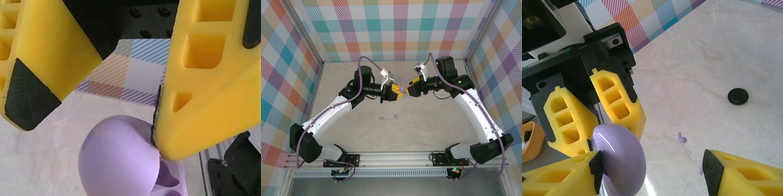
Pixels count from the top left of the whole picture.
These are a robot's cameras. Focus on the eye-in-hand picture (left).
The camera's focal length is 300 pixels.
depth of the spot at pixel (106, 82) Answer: The camera is 76.1 centimetres from the spot at pixel (106, 82).
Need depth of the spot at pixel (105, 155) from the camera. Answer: That's 7.2 centimetres.
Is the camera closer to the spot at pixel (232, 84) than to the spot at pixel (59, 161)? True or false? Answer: true
